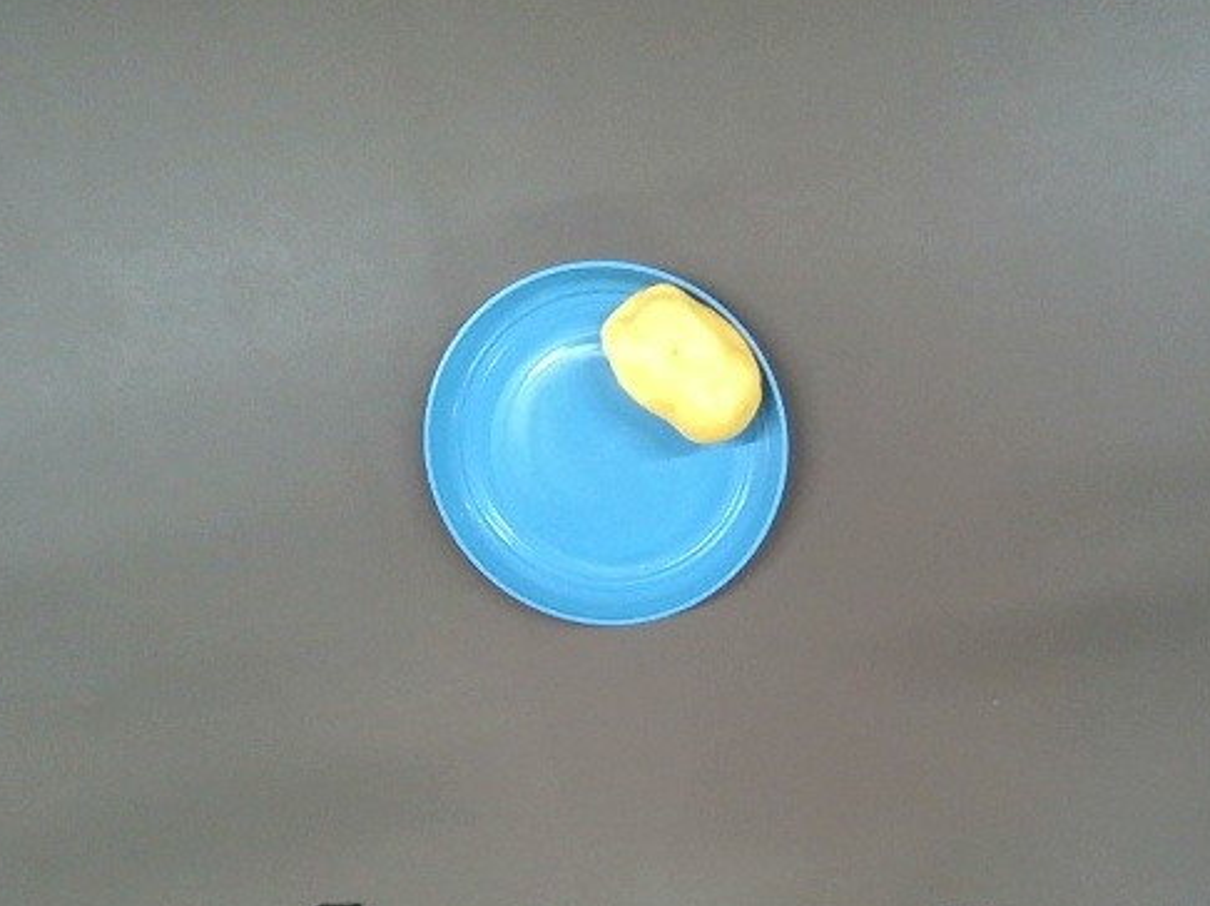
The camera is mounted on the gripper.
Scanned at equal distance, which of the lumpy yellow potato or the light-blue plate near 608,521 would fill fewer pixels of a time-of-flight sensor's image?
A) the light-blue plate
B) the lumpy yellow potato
B
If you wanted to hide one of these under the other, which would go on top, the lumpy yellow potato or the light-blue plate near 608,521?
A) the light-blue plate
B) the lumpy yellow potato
A
